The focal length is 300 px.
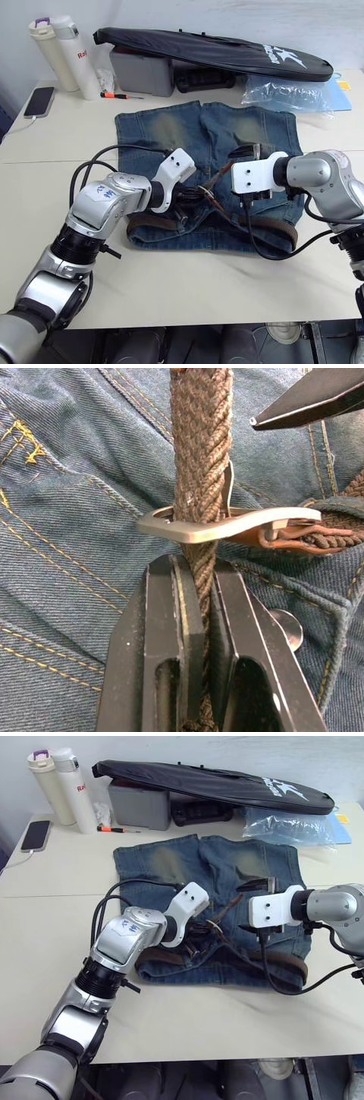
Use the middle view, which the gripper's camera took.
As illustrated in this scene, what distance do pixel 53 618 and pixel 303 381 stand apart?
124 millimetres

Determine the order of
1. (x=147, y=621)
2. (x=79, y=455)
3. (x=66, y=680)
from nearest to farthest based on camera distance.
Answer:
(x=147, y=621), (x=66, y=680), (x=79, y=455)

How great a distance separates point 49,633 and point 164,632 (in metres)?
0.053

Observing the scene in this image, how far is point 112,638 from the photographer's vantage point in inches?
2.42

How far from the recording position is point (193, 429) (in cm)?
7.4

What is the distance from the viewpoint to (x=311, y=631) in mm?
89

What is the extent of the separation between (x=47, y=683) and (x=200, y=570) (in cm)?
5.9

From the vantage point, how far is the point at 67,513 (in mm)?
109

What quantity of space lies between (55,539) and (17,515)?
0.054 ft

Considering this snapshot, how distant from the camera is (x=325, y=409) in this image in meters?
0.102

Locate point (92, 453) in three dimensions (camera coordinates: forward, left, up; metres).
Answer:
(0.127, 0.038, 0.041)

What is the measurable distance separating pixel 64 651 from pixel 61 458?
77mm

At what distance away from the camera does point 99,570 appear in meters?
0.108

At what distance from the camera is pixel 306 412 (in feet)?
0.338

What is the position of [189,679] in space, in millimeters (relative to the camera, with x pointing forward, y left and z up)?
(64, -1, -28)

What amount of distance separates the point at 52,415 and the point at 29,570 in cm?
6.9

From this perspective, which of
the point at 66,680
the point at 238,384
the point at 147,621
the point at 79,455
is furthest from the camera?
the point at 238,384

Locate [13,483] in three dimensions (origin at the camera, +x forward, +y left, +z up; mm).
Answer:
(111, 64, 25)

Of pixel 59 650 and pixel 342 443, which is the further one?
pixel 342 443

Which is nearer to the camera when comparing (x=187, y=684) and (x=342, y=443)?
(x=187, y=684)

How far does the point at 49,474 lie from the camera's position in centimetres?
11.5

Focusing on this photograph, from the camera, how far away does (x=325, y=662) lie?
0.086 meters

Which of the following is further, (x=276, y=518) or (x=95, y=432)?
(x=95, y=432)
